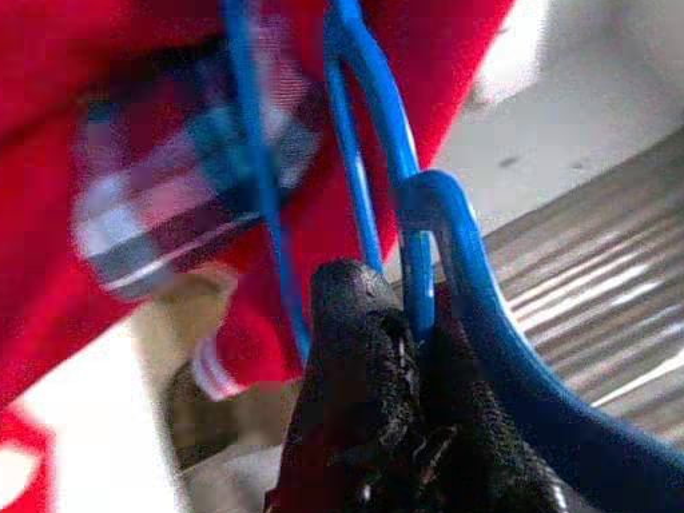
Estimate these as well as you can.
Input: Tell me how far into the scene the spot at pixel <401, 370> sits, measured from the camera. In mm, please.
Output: Its depth is about 65 mm.
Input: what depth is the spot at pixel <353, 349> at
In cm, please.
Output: The depth is 6.7 cm.
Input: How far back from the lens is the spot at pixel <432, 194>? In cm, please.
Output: Looks like 6.9 cm.
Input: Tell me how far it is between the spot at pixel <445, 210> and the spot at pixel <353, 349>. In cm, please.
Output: approx 2.1 cm
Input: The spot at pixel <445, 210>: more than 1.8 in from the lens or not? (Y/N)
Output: Y
